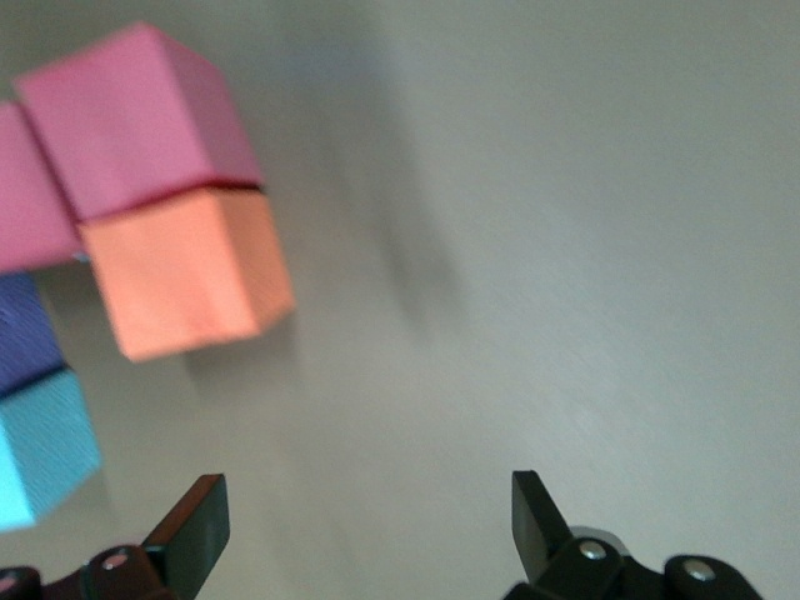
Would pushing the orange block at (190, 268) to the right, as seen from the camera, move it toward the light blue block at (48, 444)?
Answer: no
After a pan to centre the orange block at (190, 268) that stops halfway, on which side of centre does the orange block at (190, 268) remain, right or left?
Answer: left
